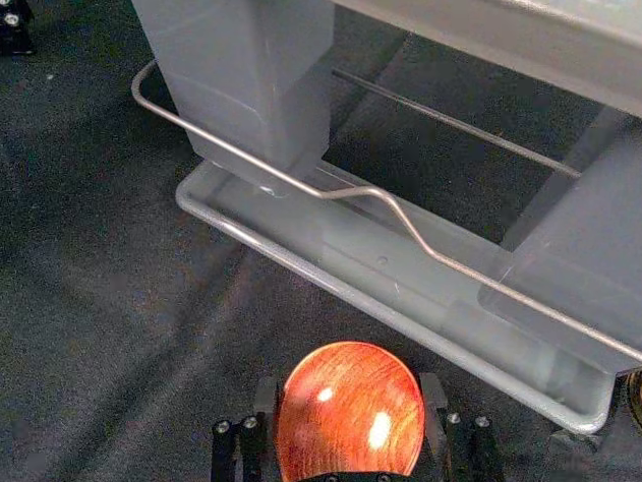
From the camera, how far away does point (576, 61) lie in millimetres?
67

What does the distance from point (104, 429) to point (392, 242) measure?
16.7 cm

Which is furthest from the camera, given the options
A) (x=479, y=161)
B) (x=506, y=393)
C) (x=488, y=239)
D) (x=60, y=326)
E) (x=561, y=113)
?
(x=561, y=113)

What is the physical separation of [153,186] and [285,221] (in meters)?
0.086

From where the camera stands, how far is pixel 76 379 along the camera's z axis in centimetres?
19.1

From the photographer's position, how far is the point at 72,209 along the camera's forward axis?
233 mm

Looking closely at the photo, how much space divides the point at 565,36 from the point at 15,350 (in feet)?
0.814

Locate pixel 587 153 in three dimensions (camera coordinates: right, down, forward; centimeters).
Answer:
(6.7, -2.2, 10.1)

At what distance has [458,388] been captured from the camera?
0.616 ft

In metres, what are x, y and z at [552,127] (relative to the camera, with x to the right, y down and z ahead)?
(0.157, -0.077, 0.270)

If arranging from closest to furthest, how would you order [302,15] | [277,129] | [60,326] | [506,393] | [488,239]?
1. [302,15]
2. [277,129]
3. [506,393]
4. [60,326]
5. [488,239]

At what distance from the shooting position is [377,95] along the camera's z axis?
0.925 ft

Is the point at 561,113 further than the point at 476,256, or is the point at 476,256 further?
the point at 561,113

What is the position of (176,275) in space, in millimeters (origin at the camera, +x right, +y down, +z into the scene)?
(-78, 18, 215)

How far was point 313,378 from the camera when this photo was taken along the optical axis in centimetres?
15.4

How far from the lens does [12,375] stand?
7.53 inches

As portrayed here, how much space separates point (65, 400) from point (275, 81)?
174mm

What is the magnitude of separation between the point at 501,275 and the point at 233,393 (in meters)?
0.130

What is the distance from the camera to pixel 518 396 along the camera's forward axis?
171 millimetres

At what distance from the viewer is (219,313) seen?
206 mm

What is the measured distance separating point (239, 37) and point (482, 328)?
0.166 m

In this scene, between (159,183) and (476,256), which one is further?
(159,183)

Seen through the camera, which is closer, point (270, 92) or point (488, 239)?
point (270, 92)
